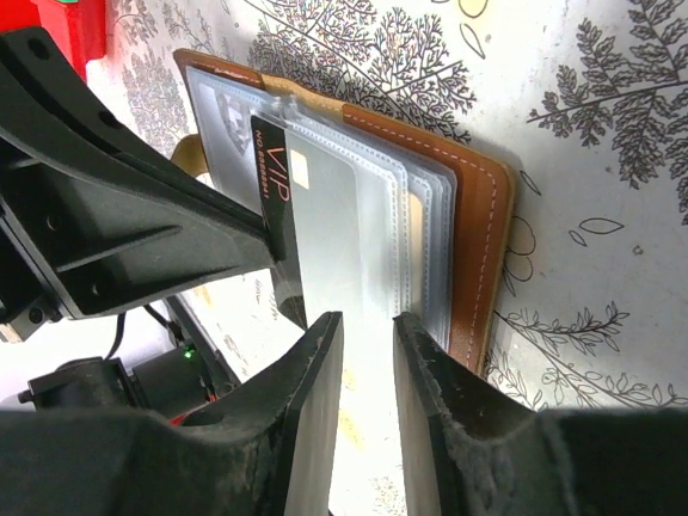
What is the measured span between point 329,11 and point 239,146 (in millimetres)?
61

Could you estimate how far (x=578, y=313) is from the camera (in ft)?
0.36

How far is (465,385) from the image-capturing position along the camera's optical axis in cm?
8.8

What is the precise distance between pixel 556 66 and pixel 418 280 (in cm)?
6.3

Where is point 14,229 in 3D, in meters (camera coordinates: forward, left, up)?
(0.184, 0.114, 0.010)

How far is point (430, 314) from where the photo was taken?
142 mm

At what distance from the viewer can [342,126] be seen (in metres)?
0.15

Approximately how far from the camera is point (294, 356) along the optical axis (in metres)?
0.10

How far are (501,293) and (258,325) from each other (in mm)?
223

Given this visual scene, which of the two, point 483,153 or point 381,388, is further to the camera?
point 381,388

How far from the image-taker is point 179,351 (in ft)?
1.66

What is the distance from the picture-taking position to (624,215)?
94 mm

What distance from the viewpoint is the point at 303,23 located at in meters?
0.16

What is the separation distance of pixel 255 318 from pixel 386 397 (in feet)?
0.48

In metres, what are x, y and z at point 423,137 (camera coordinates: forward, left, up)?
(0.128, -0.020, 0.030)

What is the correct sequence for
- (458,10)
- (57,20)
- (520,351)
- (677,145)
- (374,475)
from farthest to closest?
1. (57,20)
2. (374,475)
3. (520,351)
4. (458,10)
5. (677,145)

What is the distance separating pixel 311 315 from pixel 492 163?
0.11 m

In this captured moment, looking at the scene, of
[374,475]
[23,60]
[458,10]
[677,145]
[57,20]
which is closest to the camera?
[677,145]

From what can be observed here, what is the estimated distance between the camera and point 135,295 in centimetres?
20.4

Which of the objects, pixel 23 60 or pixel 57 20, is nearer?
pixel 23 60

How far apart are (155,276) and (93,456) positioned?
0.18 m

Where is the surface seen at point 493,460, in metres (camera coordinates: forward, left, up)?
(0.043, -0.013, -0.017)

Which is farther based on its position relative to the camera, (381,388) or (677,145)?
(381,388)
